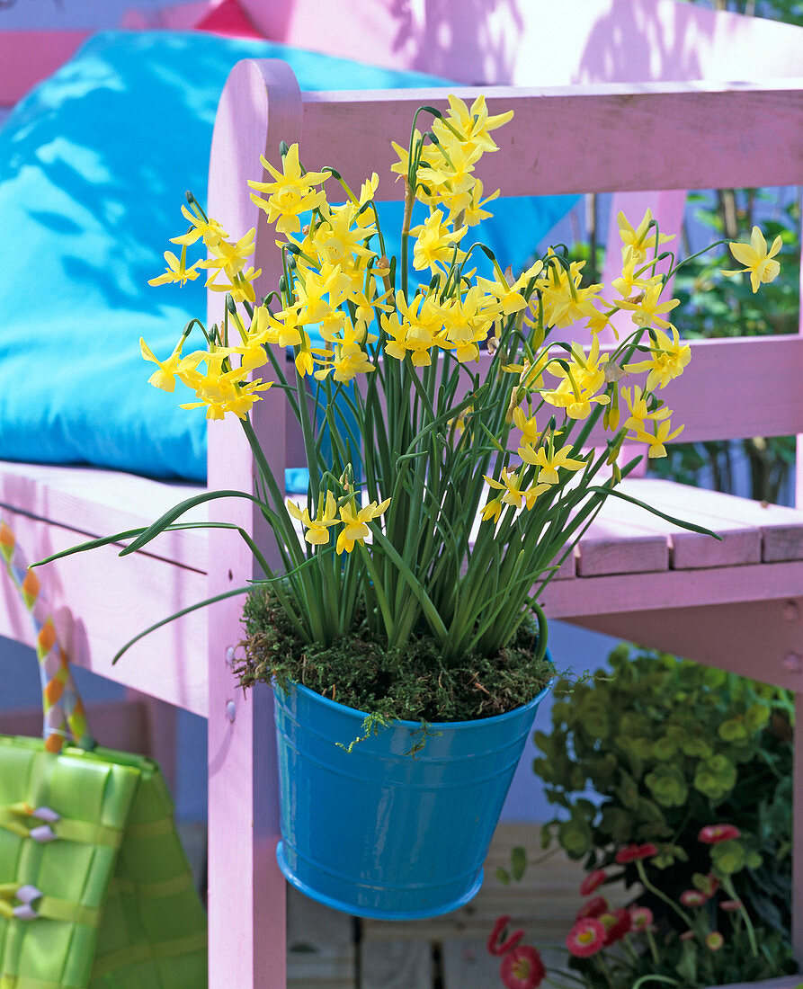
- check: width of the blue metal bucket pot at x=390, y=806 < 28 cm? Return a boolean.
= True
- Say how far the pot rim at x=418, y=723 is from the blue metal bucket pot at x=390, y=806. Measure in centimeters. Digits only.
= 6.7
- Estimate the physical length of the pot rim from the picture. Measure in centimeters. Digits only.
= 15.7
